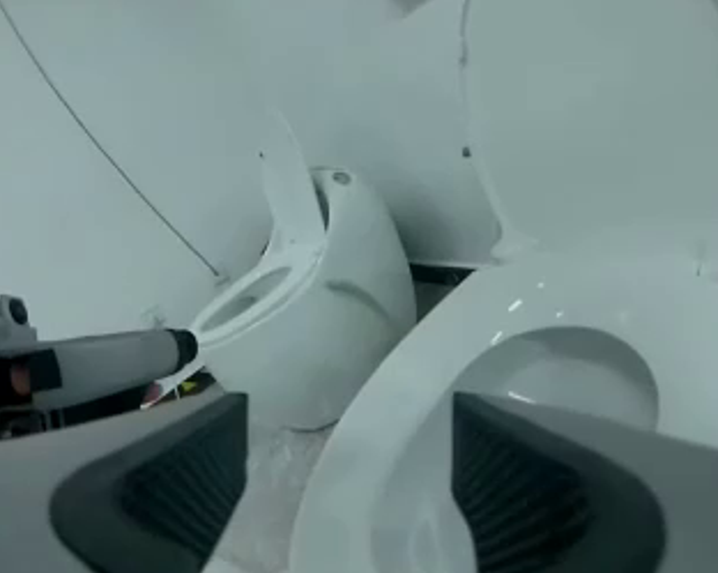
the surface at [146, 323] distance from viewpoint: 1335mm.
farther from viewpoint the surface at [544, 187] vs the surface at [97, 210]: The surface at [97, 210].
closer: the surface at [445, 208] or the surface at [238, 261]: The surface at [445, 208].
